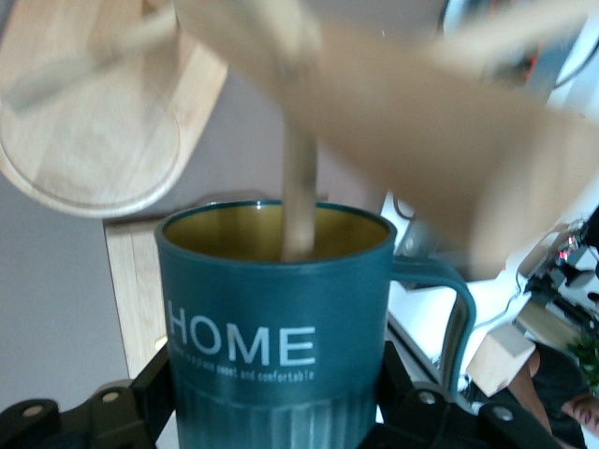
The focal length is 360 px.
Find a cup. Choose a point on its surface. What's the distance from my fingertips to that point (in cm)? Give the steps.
Where the fingertips would meet: at (279, 365), depth ≈ 16.4 cm
Cup: at (277, 341), depth ≈ 9.4 cm
Forward = object depth - fingertip depth = 9.4 - 16.4 = -7.0 cm
Right of the fingertips ≈ 0.4 cm
Down from the fingertips ≈ -3.3 cm
Straight-line distance = √(forward² + right² + down²) = √((-7.0)² + 0.4² + (-3.3)²) = 7.7 cm
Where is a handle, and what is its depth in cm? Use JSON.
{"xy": [429, 271], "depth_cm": 12.0}
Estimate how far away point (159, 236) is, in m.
0.105
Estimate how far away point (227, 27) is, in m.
0.091
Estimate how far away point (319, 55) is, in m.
0.068
